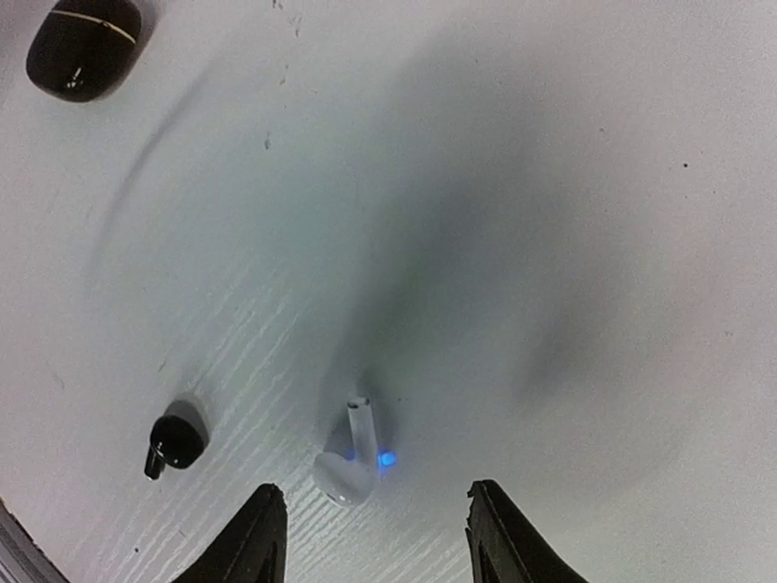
Is the black bud at 174,442 positioned less than 1 in from the arm's fingertips? (yes/no) -> No
How far across, left or right, is the black case at 83,43 from the jaws? -> Maybe 4.0 in to the left.
Robot, how far up or down in your own frame do you need to shift to line up with the black case at 83,43? -> Estimate: 4.8 in up.
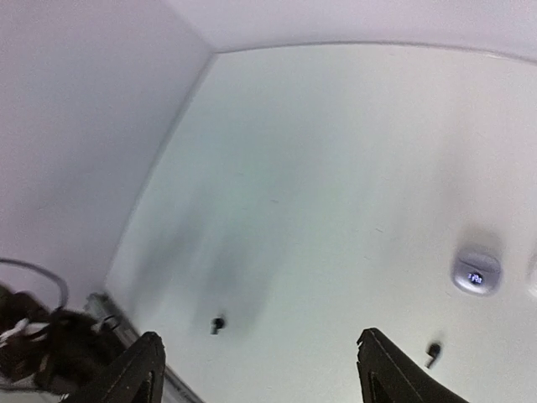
Is the grey case at 476,274 positioned less than 7 in from the arm's fingertips? (yes/no) -> No
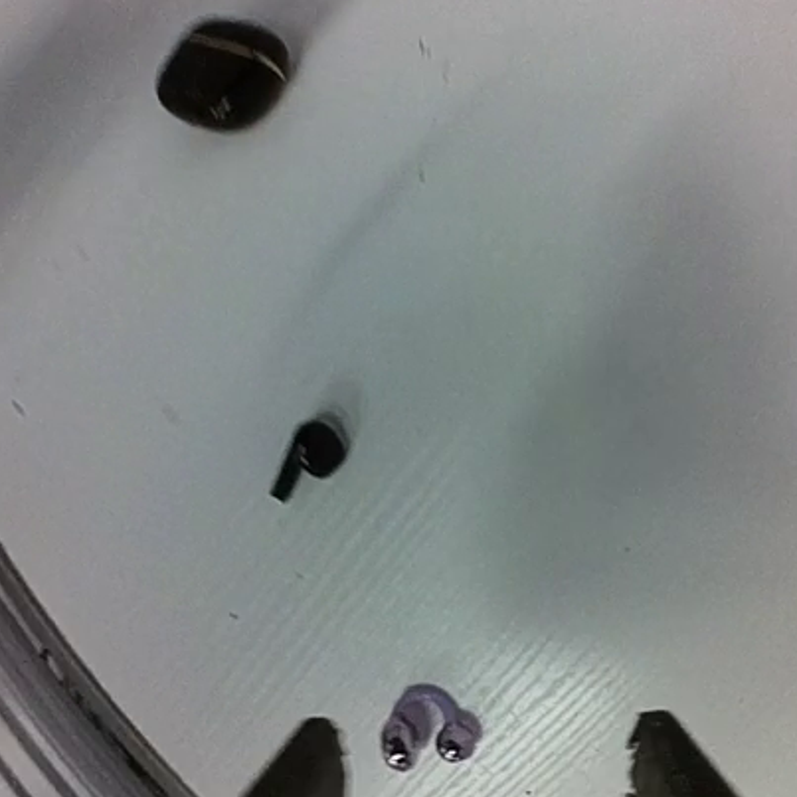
Is the black earbud at 311,455 positioned less than 10 in from the arm's fingertips? (yes/no) -> Yes
